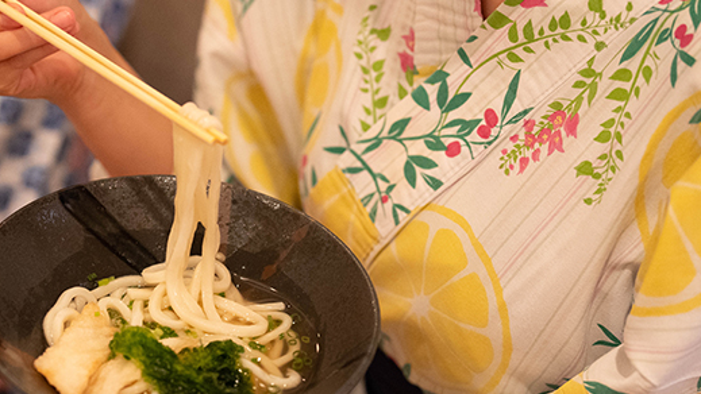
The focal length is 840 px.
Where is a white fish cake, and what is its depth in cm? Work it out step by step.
Position in the image: (77, 354)
Endpoints: (57, 390), (96, 304)
Span in pixels = √((96 - 57)² + (390 - 304)²) = 94 px
True span ≈ 4.4 cm
Distance = focal length · true span / span in pixels = 840 · 4.4 / 94 = 39.3 cm
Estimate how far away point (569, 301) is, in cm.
41.3
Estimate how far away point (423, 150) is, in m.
0.449
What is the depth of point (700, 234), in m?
0.362
